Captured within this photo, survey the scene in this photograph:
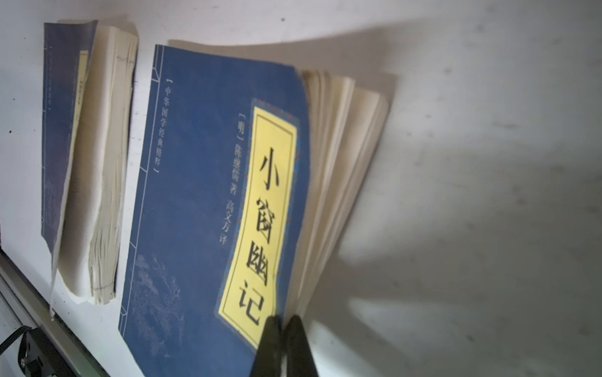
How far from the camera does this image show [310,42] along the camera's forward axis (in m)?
0.095

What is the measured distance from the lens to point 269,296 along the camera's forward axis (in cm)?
9.6

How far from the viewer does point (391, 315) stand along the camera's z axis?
93mm

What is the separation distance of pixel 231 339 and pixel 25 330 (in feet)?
1.109

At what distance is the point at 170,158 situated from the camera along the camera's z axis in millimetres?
126

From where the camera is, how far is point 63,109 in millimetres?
171

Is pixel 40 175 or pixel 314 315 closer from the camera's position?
pixel 314 315

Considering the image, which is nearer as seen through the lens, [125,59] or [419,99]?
[419,99]

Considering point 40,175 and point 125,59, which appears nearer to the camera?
point 125,59

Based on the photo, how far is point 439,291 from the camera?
3.37 inches

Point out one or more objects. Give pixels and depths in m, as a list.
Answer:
- yellow label [264, 216]: 0.095 m

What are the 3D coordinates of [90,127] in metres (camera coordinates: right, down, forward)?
(-0.135, -0.037, 0.145)

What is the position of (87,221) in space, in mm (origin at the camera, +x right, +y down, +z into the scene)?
(-148, 21, 157)

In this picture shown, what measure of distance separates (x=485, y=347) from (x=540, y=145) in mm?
59

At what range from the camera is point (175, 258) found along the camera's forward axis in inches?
5.06

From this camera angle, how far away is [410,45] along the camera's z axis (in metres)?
0.081

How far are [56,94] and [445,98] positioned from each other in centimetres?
26.4

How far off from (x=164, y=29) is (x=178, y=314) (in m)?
0.150
